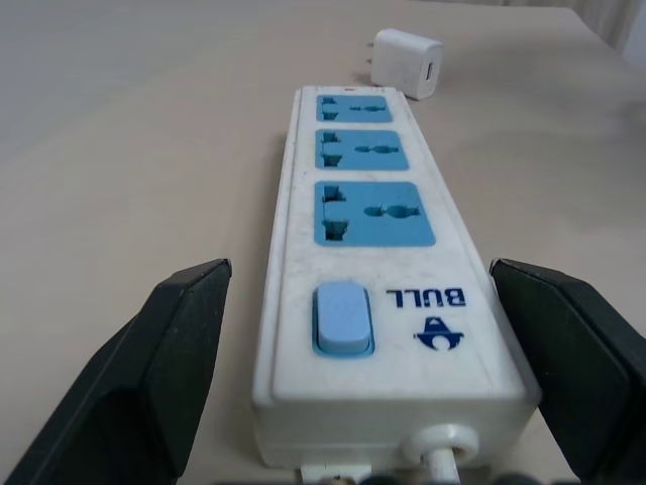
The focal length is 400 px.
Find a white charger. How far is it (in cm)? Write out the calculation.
Position in the image: (407, 60)
Edge pixels: (372, 56), (438, 72)
Size in the image = sqrt((438 - 372)^2 + (72 - 56)^2) = 68 px
Actual size: about 4.7 cm
Depth = focal length * actual size / size in the image = 400 * 4.7 / 68 = 27.6 cm
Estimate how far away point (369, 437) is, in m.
0.08
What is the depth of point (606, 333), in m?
0.06
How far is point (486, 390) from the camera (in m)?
0.07
